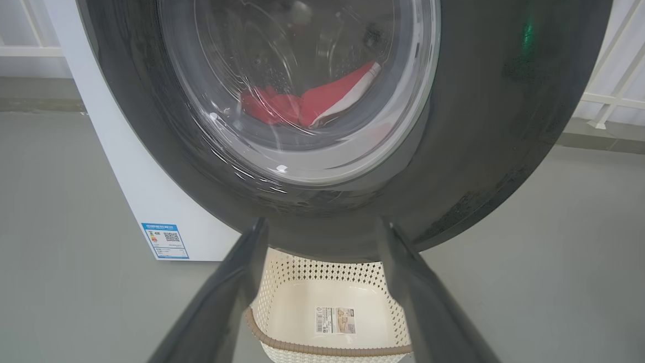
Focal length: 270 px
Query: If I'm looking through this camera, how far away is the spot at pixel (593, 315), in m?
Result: 0.564 metres from the camera.
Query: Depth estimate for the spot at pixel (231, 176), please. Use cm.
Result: 39.4 centimetres or so.
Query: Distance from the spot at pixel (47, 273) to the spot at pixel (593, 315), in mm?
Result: I get 1189 millimetres.
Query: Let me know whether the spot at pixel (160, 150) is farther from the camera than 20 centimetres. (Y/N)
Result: Y
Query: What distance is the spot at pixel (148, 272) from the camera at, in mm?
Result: Close to 574 millimetres.
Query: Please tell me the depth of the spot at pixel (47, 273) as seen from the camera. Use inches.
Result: It's about 21.6 inches away.
